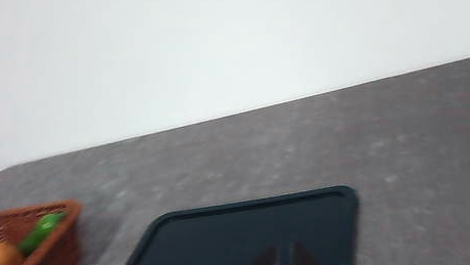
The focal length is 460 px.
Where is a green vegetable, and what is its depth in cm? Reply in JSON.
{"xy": [45, 225], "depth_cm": 56.3}
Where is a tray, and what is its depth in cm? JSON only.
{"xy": [190, 254], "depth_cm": 51.6}
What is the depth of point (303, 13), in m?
0.711
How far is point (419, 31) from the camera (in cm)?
70.1
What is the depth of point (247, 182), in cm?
60.9
